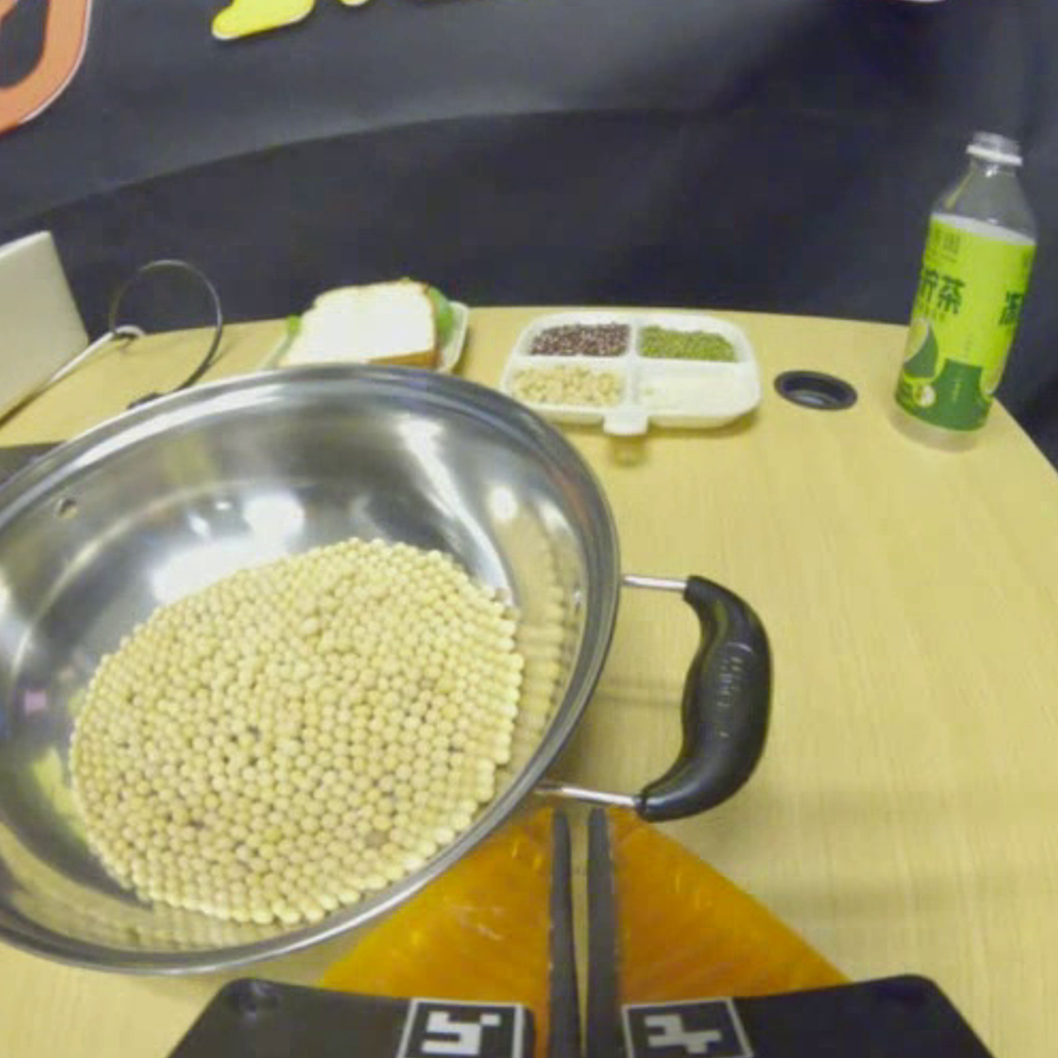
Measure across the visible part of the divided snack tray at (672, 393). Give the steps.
Actual size ≈ 16.0 cm
Edges: (504, 372), (758, 372)
Size in the image = 758 - 504 = 254 px
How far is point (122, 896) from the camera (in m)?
0.15
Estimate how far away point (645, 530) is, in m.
0.31
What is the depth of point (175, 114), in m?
0.49
